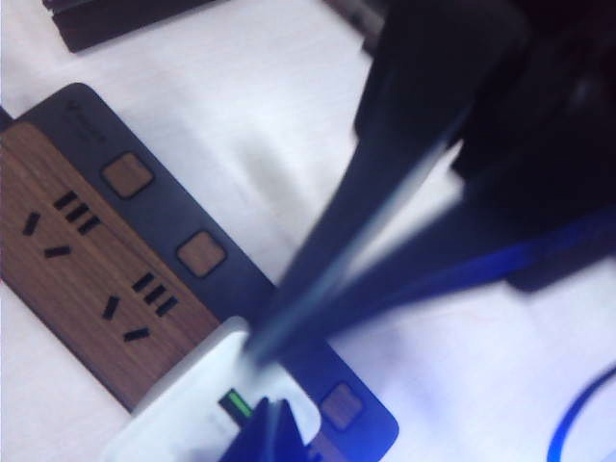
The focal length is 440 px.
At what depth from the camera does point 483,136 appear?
10.6 cm

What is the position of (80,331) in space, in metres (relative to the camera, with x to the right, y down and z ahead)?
(-0.086, 0.036, 0.161)

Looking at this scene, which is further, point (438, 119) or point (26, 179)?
point (26, 179)

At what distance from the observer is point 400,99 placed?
0.301ft

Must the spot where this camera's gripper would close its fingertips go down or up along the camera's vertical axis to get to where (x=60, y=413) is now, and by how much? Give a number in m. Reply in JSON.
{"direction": "down", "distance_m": 0.038}

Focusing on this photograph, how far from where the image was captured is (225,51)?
0.217 metres

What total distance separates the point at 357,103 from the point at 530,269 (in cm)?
14.4

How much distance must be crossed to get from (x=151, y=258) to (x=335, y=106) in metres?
0.120

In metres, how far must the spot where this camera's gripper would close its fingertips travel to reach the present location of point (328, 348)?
0.090

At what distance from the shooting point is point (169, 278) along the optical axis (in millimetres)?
169

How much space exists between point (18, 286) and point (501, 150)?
0.541 feet

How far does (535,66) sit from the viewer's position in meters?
0.096

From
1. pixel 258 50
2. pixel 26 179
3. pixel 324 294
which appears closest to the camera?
pixel 324 294

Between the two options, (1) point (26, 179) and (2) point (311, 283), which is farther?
(1) point (26, 179)

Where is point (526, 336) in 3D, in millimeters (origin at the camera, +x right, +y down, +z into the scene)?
(114, 56, 237)

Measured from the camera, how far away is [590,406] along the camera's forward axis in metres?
0.241

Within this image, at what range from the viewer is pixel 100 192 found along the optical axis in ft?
0.551

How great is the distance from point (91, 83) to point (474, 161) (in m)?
0.176

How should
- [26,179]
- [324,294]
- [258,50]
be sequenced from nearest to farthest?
1. [324,294]
2. [26,179]
3. [258,50]

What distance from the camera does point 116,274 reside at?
6.52 inches

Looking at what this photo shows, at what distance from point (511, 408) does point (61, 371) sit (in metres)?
0.217

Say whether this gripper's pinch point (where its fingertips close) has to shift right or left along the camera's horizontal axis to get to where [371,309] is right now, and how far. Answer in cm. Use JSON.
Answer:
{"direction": "right", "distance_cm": 1.9}

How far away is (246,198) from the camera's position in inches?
8.30

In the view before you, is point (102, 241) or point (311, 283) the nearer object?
point (311, 283)

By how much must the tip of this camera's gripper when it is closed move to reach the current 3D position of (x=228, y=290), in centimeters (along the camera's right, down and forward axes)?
(-2.6, -1.5, 8.0)

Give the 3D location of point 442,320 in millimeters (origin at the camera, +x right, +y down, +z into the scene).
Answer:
(65, 46, 227)

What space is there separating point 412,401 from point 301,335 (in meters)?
0.162
